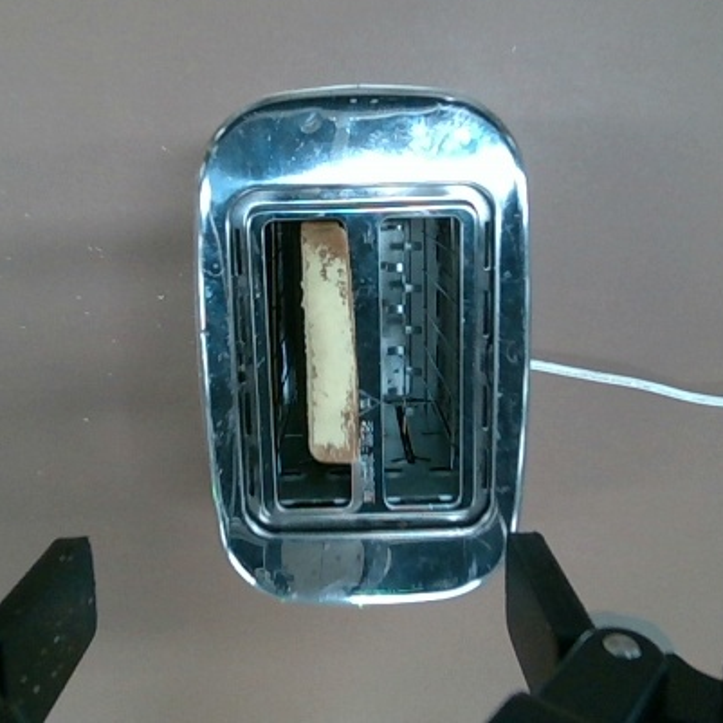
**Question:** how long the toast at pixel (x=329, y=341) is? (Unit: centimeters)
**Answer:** about 10.9 cm

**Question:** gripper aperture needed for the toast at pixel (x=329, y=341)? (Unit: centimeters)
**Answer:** about 2.2 cm

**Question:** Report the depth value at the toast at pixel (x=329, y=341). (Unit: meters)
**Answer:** about 0.305 m

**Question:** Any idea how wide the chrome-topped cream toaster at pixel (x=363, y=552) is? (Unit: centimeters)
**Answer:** about 15.2 cm

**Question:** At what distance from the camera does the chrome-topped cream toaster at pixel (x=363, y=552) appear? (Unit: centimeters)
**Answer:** about 33.8 cm

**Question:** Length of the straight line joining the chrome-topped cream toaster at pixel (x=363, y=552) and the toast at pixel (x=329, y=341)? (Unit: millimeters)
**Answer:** about 111 mm

